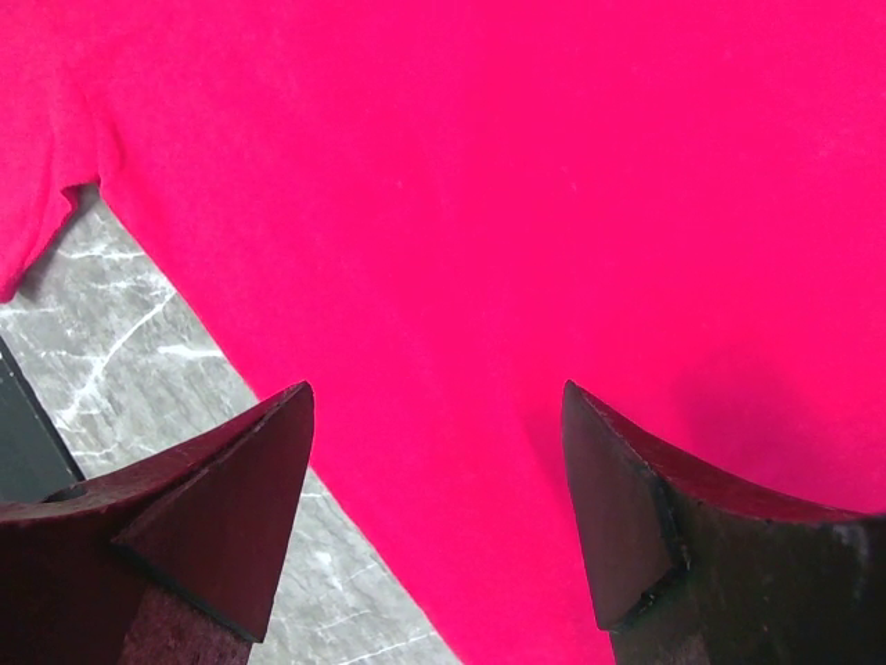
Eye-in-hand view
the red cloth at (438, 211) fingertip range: 3.4 inches
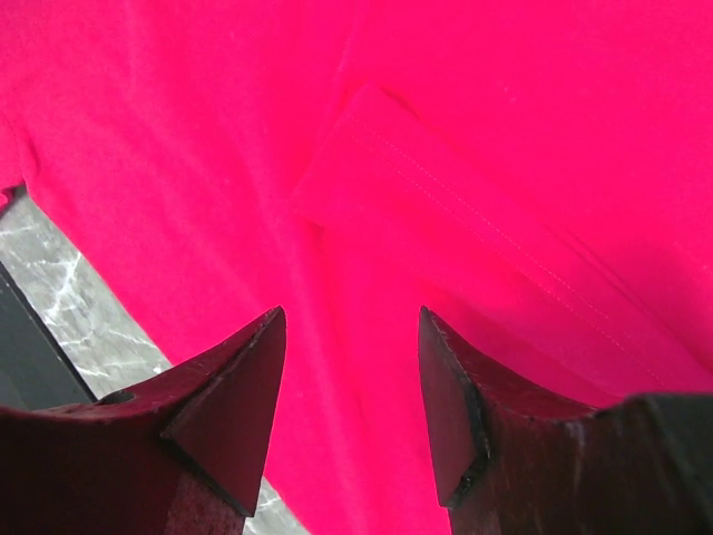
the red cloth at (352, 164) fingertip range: 3.0 inches
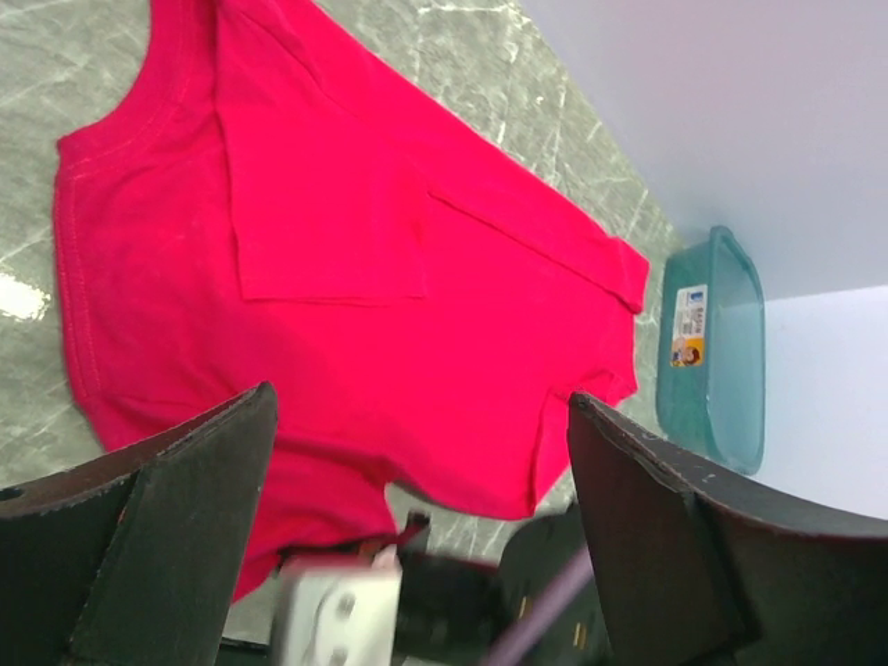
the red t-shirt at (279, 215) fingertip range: 11.1 inches
